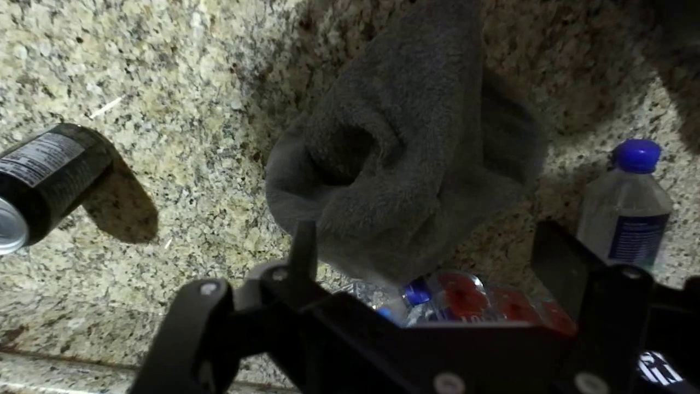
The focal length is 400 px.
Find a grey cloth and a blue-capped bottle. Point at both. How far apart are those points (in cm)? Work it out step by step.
Grey cloth: pixel (404, 110), depth: about 28.2 cm
Blue-capped bottle: pixel (626, 218), depth: about 37.4 cm
Gap across the image: about 23.4 cm
Depth gap = 37.4 - 28.2 = 9.2 cm
Distance = sqrt(gap across the image^2 + depth gap^2) = sqrt(23.4^2 + 9.2^2) = 25.1 cm
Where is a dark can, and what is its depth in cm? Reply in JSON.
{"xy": [49, 185], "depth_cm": 29.6}
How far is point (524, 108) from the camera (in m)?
0.364
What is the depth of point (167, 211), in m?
0.417
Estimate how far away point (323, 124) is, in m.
0.315
